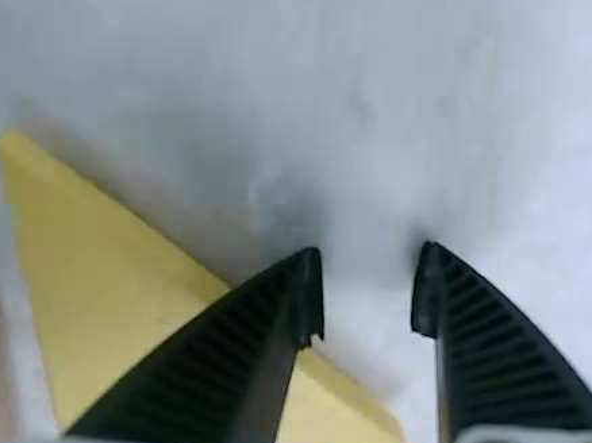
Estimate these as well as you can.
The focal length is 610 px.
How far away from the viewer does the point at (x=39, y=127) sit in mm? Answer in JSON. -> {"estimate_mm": 126}
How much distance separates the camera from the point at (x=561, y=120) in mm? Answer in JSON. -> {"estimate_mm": 122}
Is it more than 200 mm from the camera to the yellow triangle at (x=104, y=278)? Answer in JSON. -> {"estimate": false}
